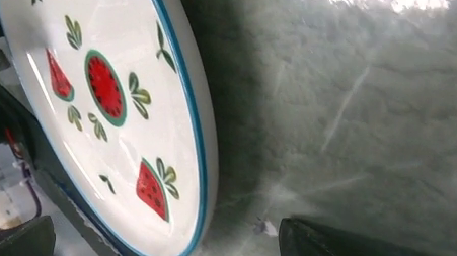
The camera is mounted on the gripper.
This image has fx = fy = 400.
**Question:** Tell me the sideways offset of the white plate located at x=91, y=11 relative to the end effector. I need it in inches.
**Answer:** left: 1.4 in

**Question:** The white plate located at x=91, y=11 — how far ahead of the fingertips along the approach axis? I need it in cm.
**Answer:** 9.8 cm

